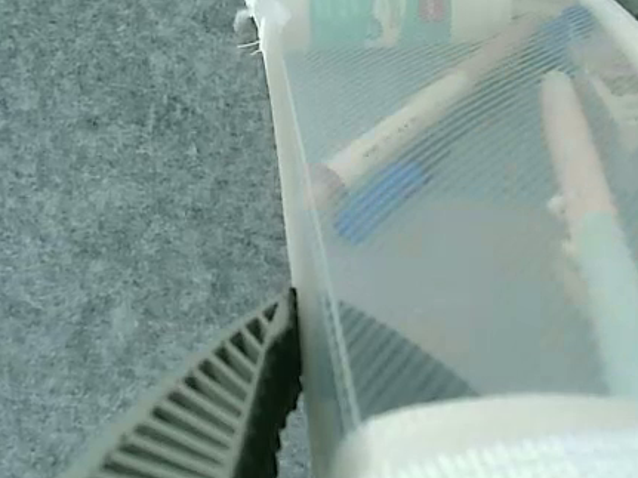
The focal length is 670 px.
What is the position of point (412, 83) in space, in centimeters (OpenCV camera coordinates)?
(3.1, -5.3, 22.4)

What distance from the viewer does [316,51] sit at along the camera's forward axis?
0.753 feet

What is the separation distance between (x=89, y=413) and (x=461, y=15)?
7.70 inches

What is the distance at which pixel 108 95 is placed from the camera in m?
0.240

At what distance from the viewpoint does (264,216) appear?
0.794 feet

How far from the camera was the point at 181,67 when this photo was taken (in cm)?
23.7

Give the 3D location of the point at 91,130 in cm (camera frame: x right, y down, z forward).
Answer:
(-7.9, -3.8, 24.1)

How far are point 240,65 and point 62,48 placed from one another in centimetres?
6.1

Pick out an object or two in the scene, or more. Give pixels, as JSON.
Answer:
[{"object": "pouch", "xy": [493, 250]}]

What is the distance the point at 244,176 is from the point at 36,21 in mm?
87

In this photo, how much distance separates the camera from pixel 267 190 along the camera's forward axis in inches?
9.48

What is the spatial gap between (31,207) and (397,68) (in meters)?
0.137

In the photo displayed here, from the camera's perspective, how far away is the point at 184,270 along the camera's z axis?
0.246 metres

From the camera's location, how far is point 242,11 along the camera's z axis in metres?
0.234

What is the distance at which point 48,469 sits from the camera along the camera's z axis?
0.843 feet
